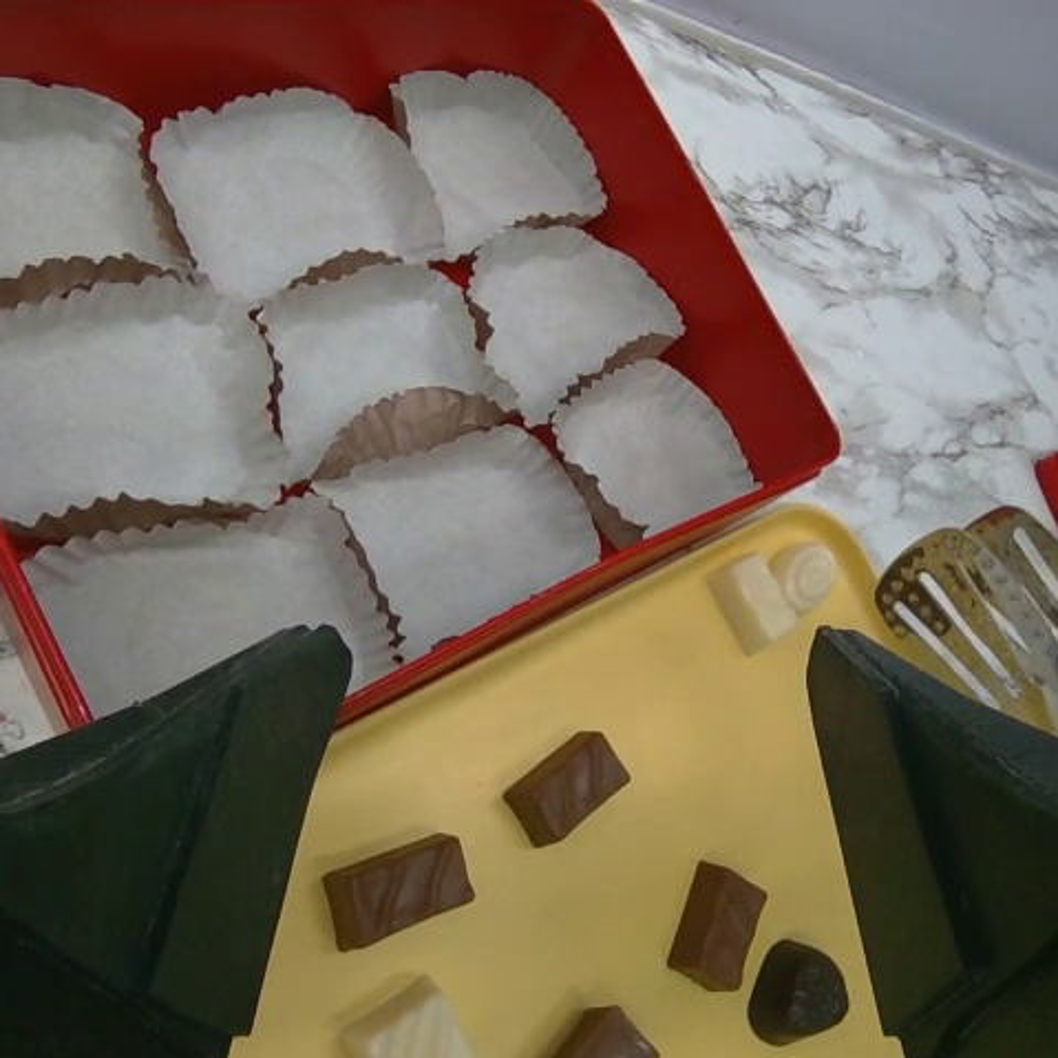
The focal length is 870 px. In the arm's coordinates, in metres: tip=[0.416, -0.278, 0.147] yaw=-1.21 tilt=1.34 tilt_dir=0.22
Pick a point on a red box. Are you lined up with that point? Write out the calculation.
Red box: pixel (166, 56)
Where the gripper would land if lowered vertically: (355, 762)
Error right in the image ≈ -0.092 m
Error up in the image ≈ 0.191 m
Image right, in the arm's axes = (cos(yaw), sin(yaw)) = (cos(-1.21), sin(-1.21)) = (0.353, -0.936)
Image up, in the arm's axes = (-sin(yaw), cos(yaw)) = (0.936, 0.353)
Move = error right × image right + error up × image up = -0.092 × (0.353, -0.936) + 0.191 × (0.936, 0.353) = (0.146, 0.154) m
Target = tip + move = (0.416, -0.278) + (0.146, 0.154) = (0.562, -0.124) m
Length of the move = √(0.146² + 0.154²) = 0.212 m
Lined up (within 0.02 m)? 0.212 ≥ 0.02, so no
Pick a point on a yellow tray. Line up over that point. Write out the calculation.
Yellow tray: pixel (564, 933)
Where the gripper would land if lowered vertically: (355, 762)
Error right in the image ≈ 0.070 m
Error up in the image ≈ -0.044 m
Image right, in the arm's axes = (cos(yaw), sin(yaw)) = (cos(-1.21), sin(-1.21)) = (0.353, -0.936)
Image up, in the arm's axes = (-sin(yaw), cos(yaw)) = (0.936, 0.353)
Move = error right × image right + error up × image up = 0.070 × (0.353, -0.936) + (-0.044) × (0.936, 0.353) = (-0.016, -0.081) m
Target = tip + move = (0.416, -0.278) + (-0.016, -0.081) = (0.400, -0.359) m
Length of the move = √((-0.016)² + (-0.081)²) = 0.083 m
Lined up before moving (within 0.02 m)? 0.083 ≥ 0.02, so no
